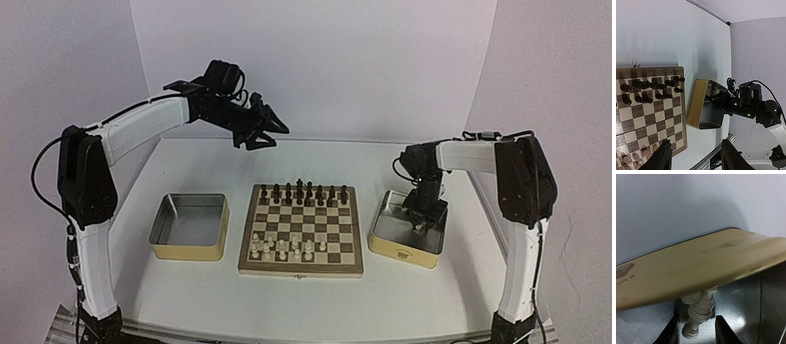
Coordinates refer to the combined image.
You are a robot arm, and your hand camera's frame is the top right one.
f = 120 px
Q: Okay, how far behind pixel column 657, row 121 does pixel column 730, row 44 sit in centimetres?
A: 40.6 cm.
Q: Okay, how far behind the board at column 658, row 69 does pixel column 688, row 53 sit in centimetres?
A: 11.6 cm.
Q: Okay, how far behind pixel column 632, row 23 does pixel column 662, row 126 sit in centimetres?
A: 6.9 cm.
Q: Pick the farther one: pixel column 743, row 88 or pixel column 775, row 66.
A: Pixel column 775, row 66.
